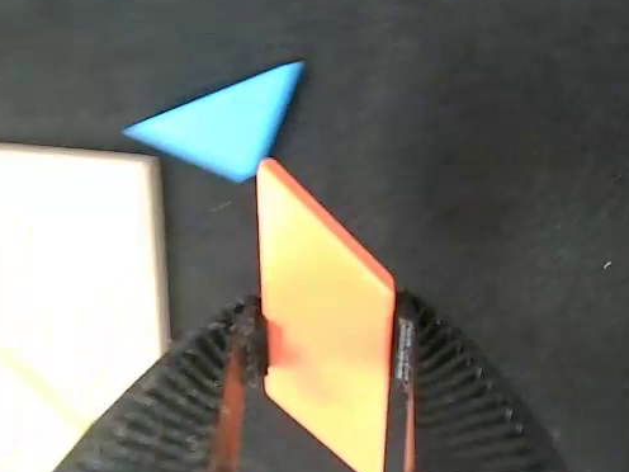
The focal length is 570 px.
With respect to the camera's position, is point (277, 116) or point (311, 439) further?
point (311, 439)

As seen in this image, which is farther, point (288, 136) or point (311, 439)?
point (311, 439)

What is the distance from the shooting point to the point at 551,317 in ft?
0.580

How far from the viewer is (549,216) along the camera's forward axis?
0.541 feet

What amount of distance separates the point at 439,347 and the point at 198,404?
4.6 cm

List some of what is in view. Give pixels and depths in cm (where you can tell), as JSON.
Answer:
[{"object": "orange parallelogram", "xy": [318, 330]}, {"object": "blue triangle", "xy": [221, 123], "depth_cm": 15.4}, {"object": "tray", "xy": [155, 248], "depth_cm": 17.6}]

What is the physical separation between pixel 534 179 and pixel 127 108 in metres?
0.116

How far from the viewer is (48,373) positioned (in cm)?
19.7

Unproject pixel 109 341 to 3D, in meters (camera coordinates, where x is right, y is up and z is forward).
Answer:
(-0.066, -0.034, 0.190)

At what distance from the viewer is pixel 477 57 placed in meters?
0.151

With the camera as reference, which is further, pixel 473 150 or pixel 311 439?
pixel 311 439

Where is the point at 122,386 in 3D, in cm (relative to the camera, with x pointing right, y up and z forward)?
(-6.4, -5.1, 19.6)

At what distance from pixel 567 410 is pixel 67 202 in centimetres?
17.1

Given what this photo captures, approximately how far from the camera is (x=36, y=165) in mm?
169

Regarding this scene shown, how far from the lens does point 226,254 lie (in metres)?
0.177

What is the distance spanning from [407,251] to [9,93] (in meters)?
0.121

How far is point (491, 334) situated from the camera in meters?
0.180

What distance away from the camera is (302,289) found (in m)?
0.126
